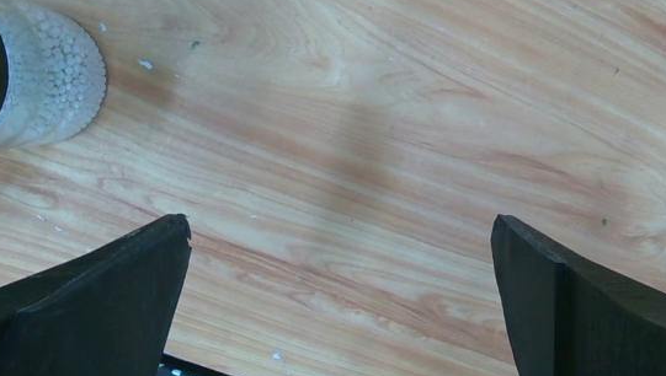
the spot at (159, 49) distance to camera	25.8 cm
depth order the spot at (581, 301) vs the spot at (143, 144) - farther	The spot at (143, 144)
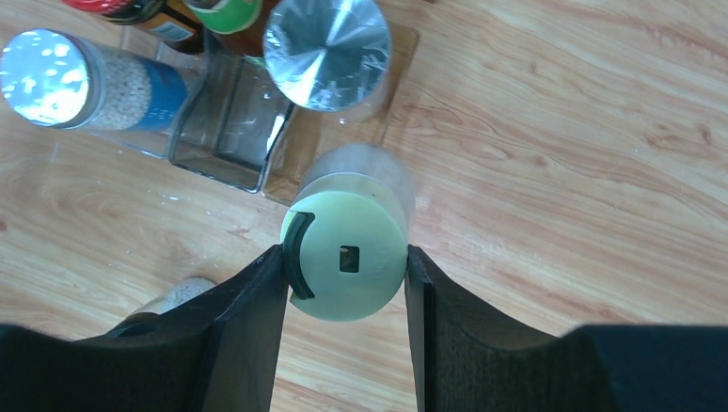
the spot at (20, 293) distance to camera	43.6 cm
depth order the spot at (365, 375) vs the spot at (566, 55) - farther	The spot at (365, 375)
